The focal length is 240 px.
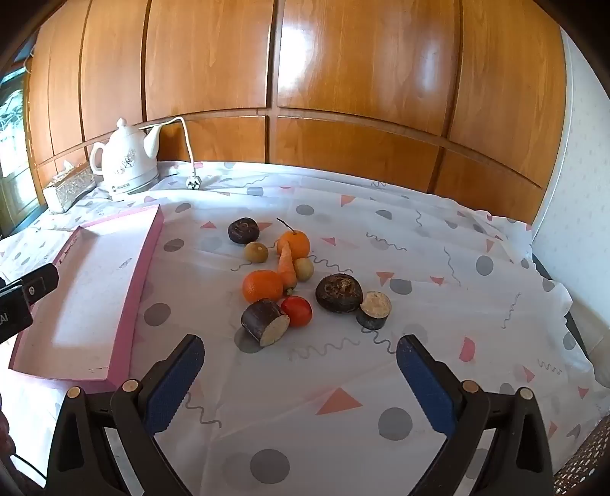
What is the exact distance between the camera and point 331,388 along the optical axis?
168mm

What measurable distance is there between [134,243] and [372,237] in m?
0.363

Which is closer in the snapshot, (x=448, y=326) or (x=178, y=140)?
(x=448, y=326)

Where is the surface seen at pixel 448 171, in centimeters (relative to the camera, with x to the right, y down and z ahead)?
(33.5, -21.3, 42.0)

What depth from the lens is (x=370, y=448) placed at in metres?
0.127

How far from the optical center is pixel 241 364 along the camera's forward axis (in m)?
0.178

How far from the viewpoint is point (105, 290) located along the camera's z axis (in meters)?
0.213

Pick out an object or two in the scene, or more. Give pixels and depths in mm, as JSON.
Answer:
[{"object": "carrot", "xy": [287, 267], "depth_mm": 246}, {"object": "white ceramic electric kettle", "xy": [128, 160], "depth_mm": 378}, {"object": "red tomato", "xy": [297, 311], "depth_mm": 206}, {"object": "shallow pink-rimmed tray", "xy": [153, 244], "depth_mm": 274}]

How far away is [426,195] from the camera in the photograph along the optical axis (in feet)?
1.491

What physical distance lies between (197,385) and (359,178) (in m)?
0.472

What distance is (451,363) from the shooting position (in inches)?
7.23

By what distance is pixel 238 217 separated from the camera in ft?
1.162

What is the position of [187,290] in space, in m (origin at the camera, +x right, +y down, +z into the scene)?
(-0.121, 0.026, 0.233)

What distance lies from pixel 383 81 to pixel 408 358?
0.488m

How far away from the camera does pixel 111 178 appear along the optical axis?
38.3cm

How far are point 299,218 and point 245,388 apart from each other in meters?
0.269

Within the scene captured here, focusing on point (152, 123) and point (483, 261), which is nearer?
point (483, 261)

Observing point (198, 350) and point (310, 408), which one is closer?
point (198, 350)
